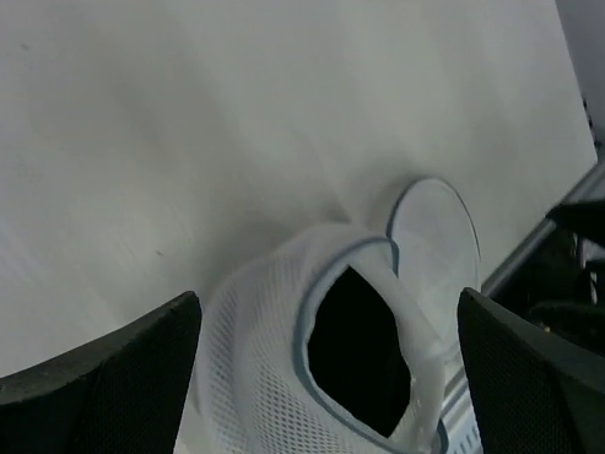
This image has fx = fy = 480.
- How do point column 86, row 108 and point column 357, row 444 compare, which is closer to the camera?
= point column 357, row 444
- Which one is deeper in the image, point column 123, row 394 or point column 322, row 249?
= point column 322, row 249
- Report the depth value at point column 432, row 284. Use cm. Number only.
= 43.1
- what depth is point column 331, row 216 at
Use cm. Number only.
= 38.7
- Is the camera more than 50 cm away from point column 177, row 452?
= no
